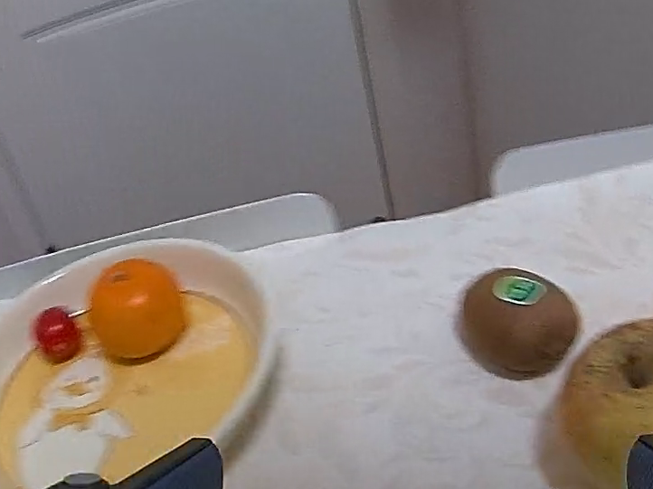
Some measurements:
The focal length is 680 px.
Prompt: What's the grasp width for the kiwi?
A: 232 mm
B: 115 mm
C: 57 mm
Response: C

Prompt: depth from camera for the white yellow-centred bowl
A: 383 mm
B: 236 mm
Response: A

Prompt: How far away does the kiwi sit from the point where this was shot?
A: 29 mm
B: 309 mm
C: 140 mm
D: 64 mm
Response: B

